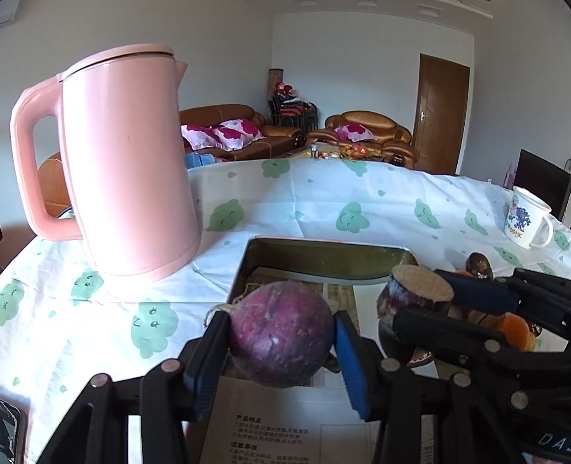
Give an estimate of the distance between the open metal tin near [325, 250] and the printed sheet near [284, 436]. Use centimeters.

In the real scene, the open metal tin near [325, 250] and the printed sheet near [284, 436] are separated by 15.4 centimeters, point to point.

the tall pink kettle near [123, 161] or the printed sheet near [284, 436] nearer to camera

Of the tall pink kettle near [123, 161] and the printed sheet near [284, 436], the shallower in depth is the printed sheet.

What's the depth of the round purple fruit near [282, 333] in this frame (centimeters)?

The z-distance from the camera to the round purple fruit near [282, 333] is 9.1 centimeters.

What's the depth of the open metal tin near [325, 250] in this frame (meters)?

From where the picture was taken, the open metal tin near [325, 250] is about 0.221 meters away.

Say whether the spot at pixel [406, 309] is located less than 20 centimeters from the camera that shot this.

Yes.

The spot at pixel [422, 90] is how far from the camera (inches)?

From the lens, the spot at pixel [422, 90] is about 125.4 inches away.

